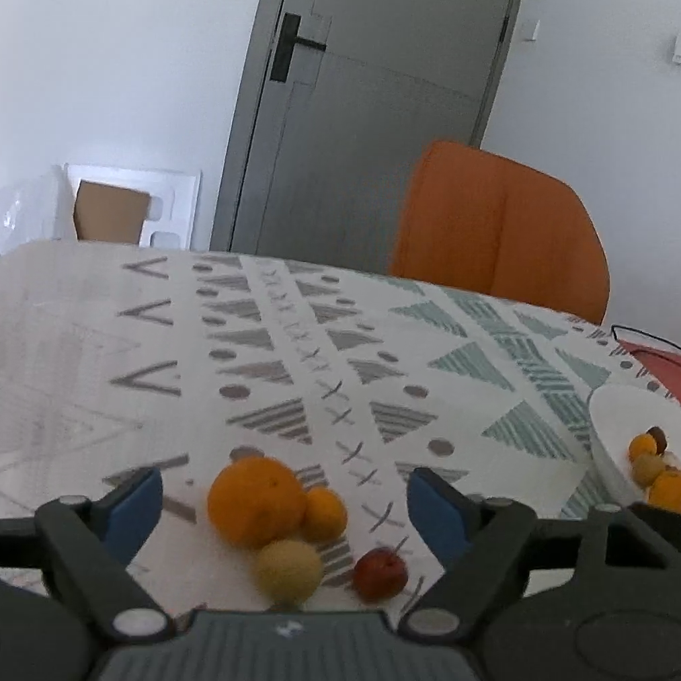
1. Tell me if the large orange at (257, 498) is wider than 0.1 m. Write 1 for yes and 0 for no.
0
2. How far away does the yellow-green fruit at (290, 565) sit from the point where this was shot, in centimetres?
I'd estimate 18.8 cm.
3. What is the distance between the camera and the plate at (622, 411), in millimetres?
It's about 352 mm away.
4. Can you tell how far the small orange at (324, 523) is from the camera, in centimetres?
About 21.9 cm from the camera.
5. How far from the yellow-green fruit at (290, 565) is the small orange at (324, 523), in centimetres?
My estimate is 3.6 cm.
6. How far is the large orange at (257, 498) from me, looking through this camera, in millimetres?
Close to 202 mm.
